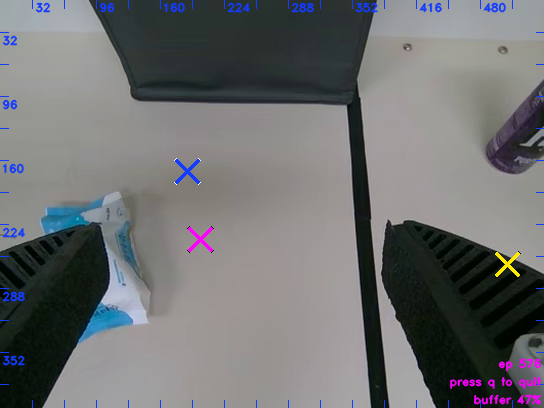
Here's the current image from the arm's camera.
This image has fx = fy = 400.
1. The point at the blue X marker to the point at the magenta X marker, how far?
9.1 cm
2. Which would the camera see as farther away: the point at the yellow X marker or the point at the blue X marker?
the point at the blue X marker
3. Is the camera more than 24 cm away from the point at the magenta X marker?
yes
